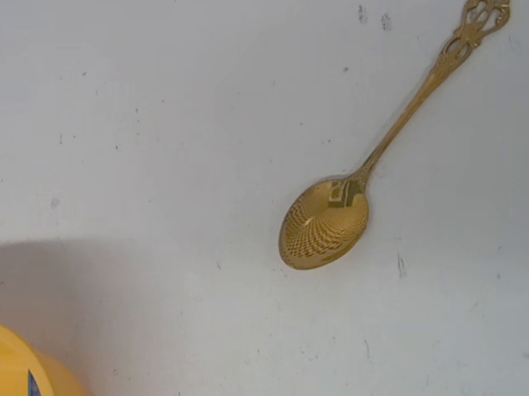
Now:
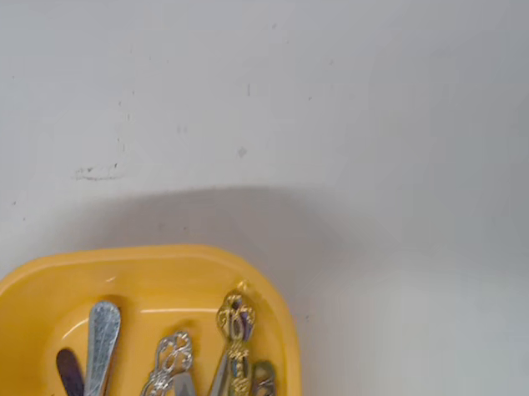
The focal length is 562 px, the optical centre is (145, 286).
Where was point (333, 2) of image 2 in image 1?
[138, 49]
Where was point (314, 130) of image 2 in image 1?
[120, 180]
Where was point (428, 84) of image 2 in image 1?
[223, 131]
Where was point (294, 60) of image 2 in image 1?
[102, 108]
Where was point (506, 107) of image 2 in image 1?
[292, 152]
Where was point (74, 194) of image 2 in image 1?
out of view
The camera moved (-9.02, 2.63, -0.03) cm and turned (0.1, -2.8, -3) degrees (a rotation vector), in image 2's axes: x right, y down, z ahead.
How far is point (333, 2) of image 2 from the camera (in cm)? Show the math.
Match in image 1: (138, 49)
Lens distortion: small, but non-square pixels can throw off triangulation
Estimated depth ≈ 32.6 cm
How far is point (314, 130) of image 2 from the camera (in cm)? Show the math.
Match in image 1: (120, 180)
Lens distortion: small, but non-square pixels can throw off triangulation
Estimated depth ≈ 31.4 cm
